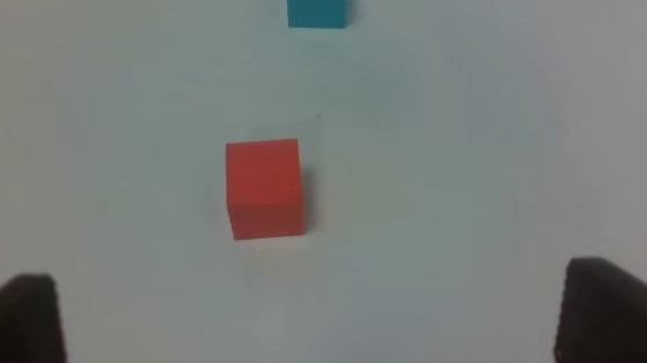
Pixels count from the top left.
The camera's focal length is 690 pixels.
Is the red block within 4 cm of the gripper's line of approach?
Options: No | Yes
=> No
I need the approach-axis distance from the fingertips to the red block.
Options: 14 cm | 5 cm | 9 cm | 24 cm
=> 24 cm
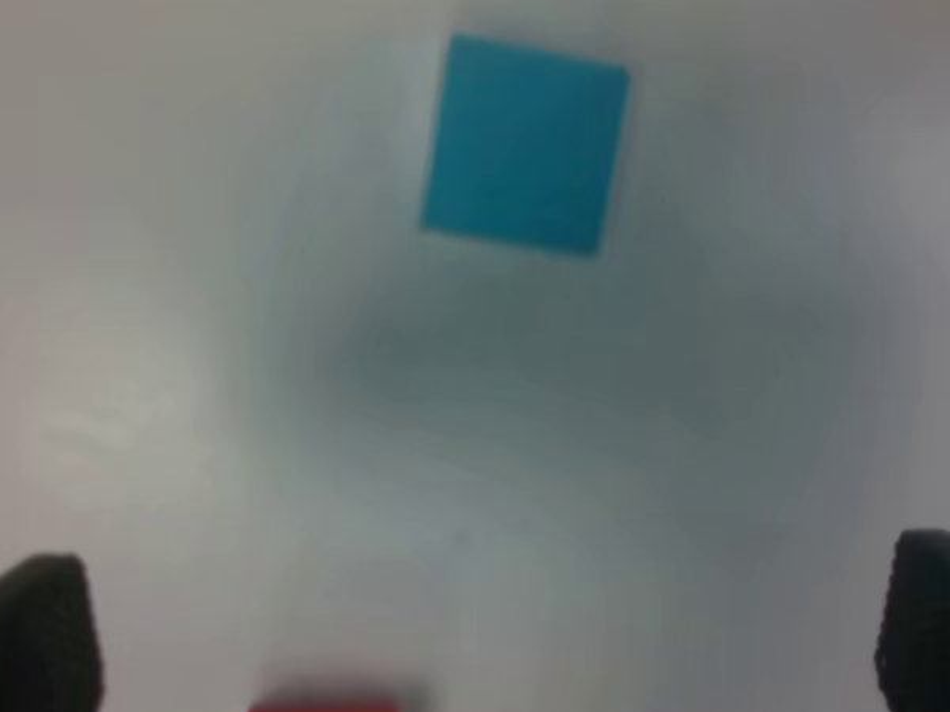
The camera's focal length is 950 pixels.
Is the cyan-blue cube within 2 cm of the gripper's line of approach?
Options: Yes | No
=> No
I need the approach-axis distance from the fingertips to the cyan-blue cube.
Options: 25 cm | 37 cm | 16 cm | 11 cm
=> 11 cm
